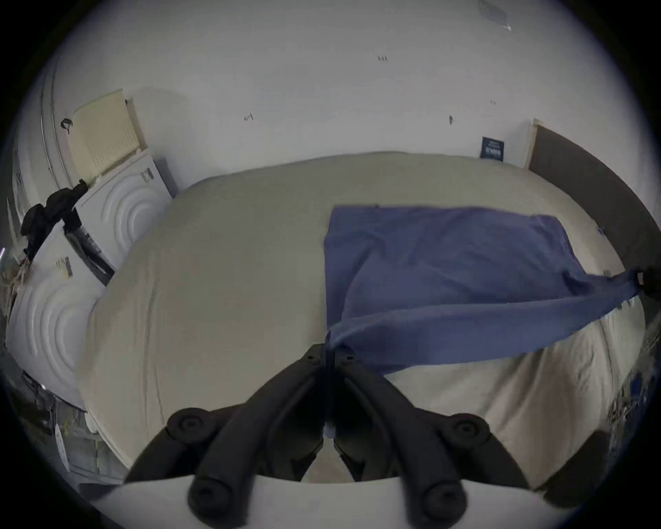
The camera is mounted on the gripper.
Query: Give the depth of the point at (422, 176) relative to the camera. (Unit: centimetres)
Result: 56.3cm
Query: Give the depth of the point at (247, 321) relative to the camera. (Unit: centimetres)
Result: 27.2cm
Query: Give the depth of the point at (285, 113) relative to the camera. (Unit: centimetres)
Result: 70.3cm
